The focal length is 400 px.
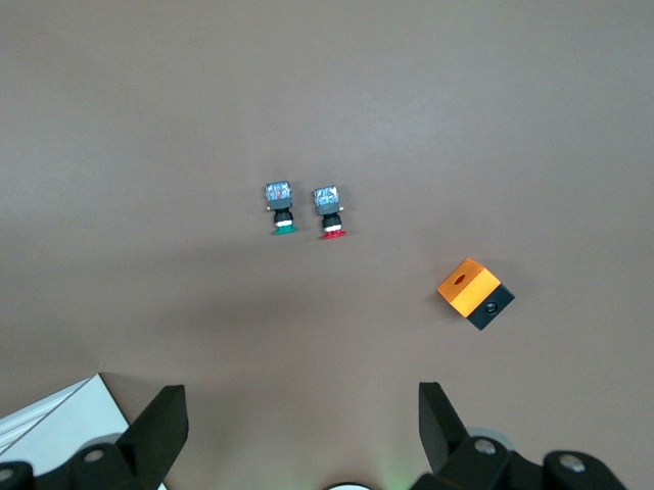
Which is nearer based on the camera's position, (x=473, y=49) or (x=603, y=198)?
(x=473, y=49)

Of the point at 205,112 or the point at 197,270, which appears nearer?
the point at 205,112

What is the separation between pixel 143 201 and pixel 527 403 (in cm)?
72.4

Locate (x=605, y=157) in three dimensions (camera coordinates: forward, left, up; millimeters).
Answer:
(600, -423, 136)

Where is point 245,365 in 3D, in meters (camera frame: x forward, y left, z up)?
(0.669, 0.142, -0.203)

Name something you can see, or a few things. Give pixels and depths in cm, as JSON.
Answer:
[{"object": "red button", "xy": [329, 211], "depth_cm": 59.5}]

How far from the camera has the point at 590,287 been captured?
0.638m

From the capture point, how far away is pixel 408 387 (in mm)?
674

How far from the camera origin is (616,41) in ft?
1.865

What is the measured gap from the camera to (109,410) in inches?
25.91

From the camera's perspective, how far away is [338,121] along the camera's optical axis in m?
0.595

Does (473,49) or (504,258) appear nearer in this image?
(473,49)

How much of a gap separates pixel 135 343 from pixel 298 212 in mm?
356

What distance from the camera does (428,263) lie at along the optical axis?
63.4 cm

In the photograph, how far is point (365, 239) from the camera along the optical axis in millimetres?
628

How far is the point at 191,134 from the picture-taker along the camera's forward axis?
0.600 meters

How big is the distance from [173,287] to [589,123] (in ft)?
2.287

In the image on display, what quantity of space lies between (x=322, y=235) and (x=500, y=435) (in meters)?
0.472
